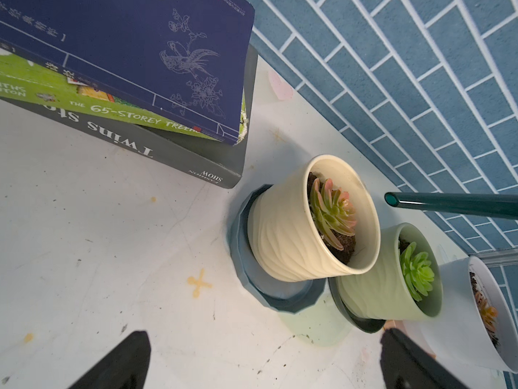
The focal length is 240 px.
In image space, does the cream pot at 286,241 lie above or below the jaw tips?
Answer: In the picture, the cream pot at 286,241 is above the jaw tips.
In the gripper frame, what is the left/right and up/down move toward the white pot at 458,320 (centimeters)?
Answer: The alignment correction needed for the white pot at 458,320 in the end effector's frame is 23.1 centimeters to the right and 16.6 centimeters down.
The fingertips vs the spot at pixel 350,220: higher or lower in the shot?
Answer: In the shot, the fingertips appear lower than the spot at pixel 350,220.
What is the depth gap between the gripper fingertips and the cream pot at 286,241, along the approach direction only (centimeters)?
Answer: Still 10.7 centimeters.
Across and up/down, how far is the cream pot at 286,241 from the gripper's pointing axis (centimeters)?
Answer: The alignment correction needed for the cream pot at 286,241 in gripper coordinates is 1.9 centimeters to the right and 3.9 centimeters down.
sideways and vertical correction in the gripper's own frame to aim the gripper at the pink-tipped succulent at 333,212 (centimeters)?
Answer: You'd move 6.1 centimeters to the right and 2.3 centimeters down.
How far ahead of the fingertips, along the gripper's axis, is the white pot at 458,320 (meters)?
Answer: The white pot at 458,320: 0.132 meters.
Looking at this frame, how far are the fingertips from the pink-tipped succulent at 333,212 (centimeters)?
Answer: About 14.1 centimeters from the pink-tipped succulent at 333,212.
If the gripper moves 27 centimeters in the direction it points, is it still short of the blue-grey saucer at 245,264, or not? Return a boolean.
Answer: False
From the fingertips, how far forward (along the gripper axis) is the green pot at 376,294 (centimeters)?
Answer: About 13.2 centimeters along the axis.
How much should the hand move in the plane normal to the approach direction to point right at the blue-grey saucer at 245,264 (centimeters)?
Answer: The alignment correction needed for the blue-grey saucer at 245,264 in gripper coordinates is 2.0 centimeters to the left and 8.2 centimeters down.
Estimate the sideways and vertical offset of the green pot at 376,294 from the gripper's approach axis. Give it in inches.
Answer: The alignment correction needed for the green pot at 376,294 in gripper coordinates is 4.9 inches to the right and 5.0 inches down.
